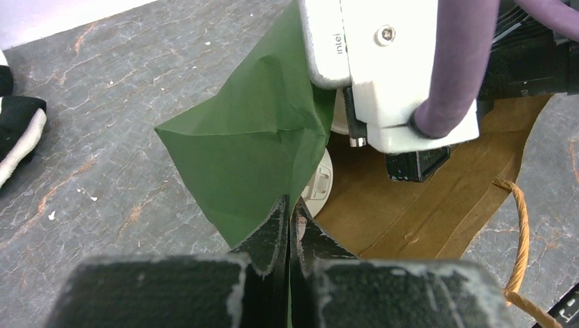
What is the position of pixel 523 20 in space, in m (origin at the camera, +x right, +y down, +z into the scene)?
(0.092, -0.058, 0.118)

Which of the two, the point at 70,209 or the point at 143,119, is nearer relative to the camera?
the point at 70,209

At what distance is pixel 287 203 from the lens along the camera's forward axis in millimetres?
128

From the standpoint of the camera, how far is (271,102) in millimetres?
146

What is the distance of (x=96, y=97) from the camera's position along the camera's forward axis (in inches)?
16.73

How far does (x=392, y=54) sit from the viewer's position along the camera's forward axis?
78 mm

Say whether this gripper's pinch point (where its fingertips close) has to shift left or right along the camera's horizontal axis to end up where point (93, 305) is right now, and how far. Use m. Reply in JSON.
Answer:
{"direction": "left", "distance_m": 0.019}

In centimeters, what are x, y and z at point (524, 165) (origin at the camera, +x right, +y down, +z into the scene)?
(30.6, 0.0, 38.9)

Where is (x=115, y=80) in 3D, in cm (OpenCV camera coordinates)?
(-26.9, -12.7, 44.0)

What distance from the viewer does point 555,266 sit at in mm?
330

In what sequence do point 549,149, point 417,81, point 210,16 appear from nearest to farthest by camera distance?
point 417,81, point 549,149, point 210,16

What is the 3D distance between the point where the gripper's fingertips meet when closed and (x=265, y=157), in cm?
2.8

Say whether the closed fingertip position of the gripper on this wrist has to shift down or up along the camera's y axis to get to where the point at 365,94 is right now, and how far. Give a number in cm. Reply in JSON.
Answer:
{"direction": "up", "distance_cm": 3.8}

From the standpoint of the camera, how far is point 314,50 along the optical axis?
8.2 centimetres

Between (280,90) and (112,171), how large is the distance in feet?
1.069

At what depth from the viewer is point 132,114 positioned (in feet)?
1.351

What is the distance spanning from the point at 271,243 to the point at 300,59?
3.24 inches

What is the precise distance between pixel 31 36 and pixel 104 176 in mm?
314

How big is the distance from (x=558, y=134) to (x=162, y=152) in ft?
1.798

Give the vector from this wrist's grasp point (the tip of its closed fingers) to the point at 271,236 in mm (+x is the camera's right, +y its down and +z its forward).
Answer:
(-5, 4, -57)

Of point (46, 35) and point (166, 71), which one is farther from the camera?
point (46, 35)

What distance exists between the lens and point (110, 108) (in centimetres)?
41.6

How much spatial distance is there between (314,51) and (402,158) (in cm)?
7.9

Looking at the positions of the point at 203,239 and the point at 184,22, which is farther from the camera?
the point at 184,22

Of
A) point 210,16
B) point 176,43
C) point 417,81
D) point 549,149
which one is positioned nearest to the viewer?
point 417,81

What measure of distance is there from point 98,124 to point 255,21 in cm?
29.8

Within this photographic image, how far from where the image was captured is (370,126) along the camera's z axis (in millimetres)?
84
